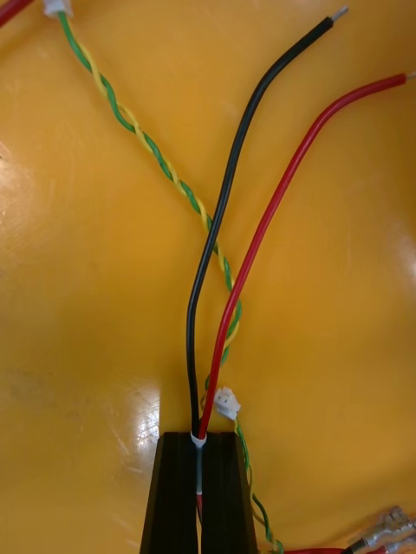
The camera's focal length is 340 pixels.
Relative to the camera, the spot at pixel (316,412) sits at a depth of 9.9 cm.
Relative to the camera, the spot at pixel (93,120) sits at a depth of 6.8 cm.
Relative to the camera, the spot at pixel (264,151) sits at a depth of 7.2 cm.
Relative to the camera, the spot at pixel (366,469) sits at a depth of 10.9 cm.
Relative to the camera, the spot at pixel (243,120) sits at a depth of 6.8 cm.
